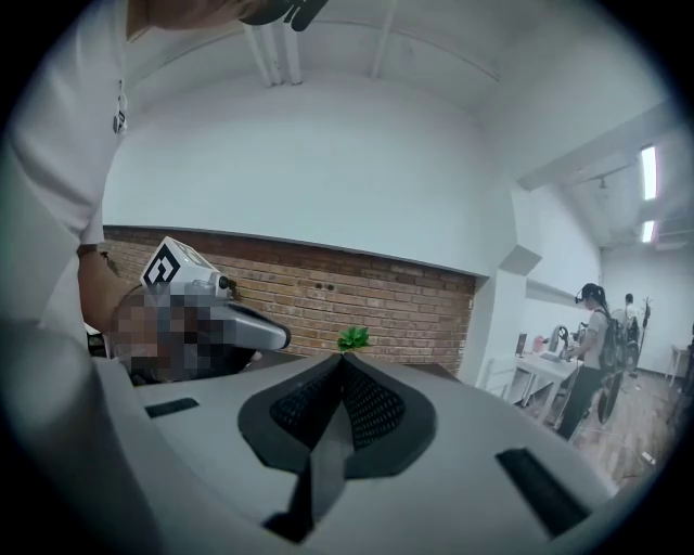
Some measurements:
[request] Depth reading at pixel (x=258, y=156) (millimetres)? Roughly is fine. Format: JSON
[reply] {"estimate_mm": 822}
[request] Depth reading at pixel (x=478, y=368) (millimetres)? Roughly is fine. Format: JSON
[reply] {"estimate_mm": 902}
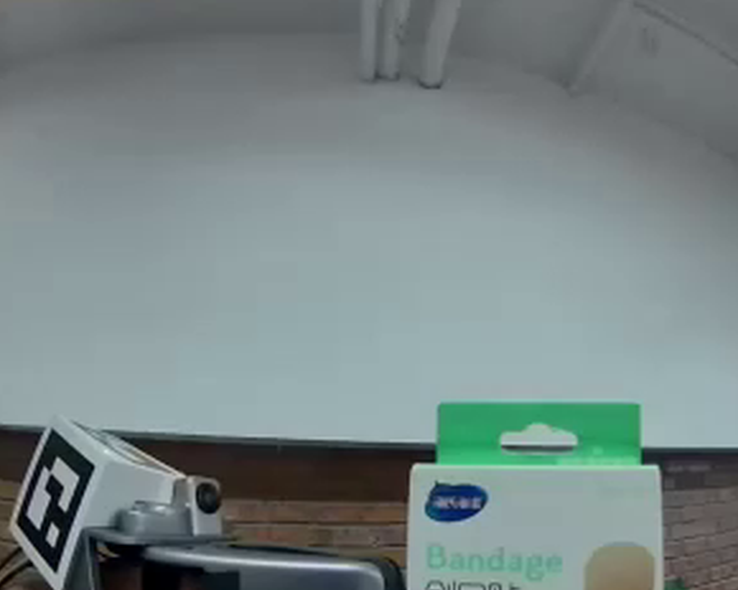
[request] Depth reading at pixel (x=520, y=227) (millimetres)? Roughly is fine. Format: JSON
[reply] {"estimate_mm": 1223}
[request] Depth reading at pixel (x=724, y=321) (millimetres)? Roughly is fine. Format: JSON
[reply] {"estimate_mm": 1063}
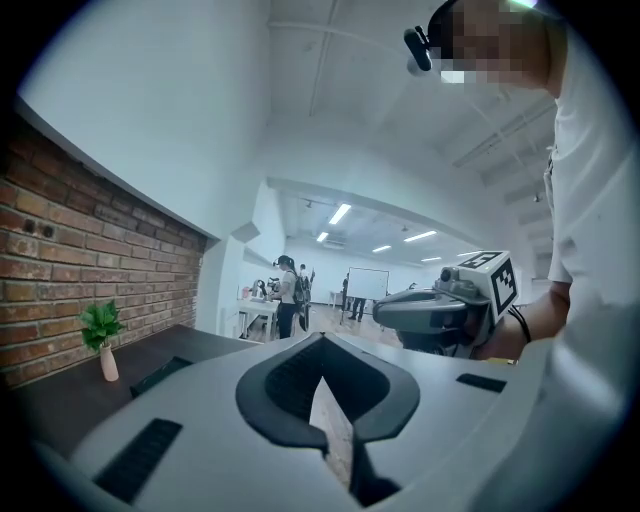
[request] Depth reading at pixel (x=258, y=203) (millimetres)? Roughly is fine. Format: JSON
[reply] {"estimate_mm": 1314}
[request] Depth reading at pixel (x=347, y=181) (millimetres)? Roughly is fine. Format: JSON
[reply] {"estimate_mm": 1554}
